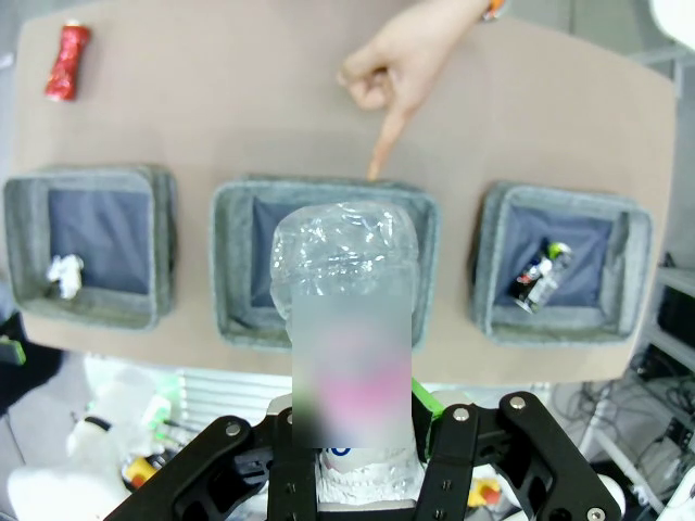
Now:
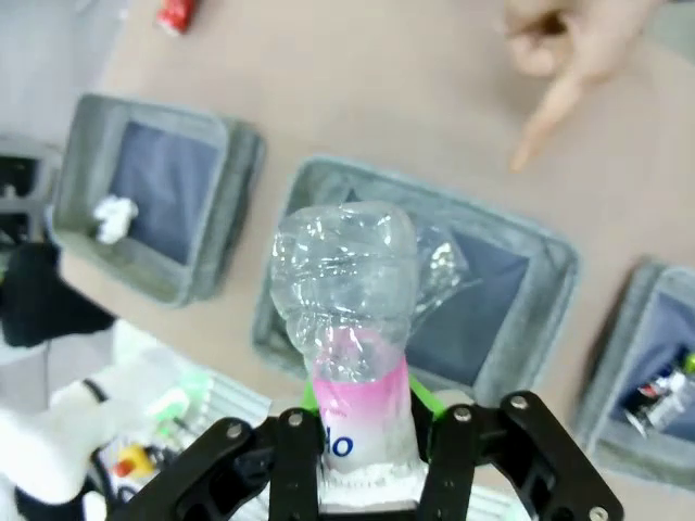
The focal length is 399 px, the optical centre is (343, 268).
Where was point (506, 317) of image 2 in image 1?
hidden
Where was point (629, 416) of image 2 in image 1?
[515, 300]
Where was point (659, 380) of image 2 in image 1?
[532, 268]
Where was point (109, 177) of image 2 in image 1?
[47, 242]
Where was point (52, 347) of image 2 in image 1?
[13, 411]
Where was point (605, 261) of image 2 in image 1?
[460, 194]
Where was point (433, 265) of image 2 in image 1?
hidden
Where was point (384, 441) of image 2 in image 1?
moved
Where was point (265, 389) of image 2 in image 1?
[237, 366]
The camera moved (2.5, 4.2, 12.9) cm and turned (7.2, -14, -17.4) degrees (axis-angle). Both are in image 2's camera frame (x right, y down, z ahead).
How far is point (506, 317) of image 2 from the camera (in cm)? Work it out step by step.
Same point in image 1: hidden, so can't triangulate
Depth ≈ 39.9 cm
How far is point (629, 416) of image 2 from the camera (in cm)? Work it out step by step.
Same point in image 1: (515, 300)
Lens distortion: too large to triangulate
Depth ≈ 35.0 cm
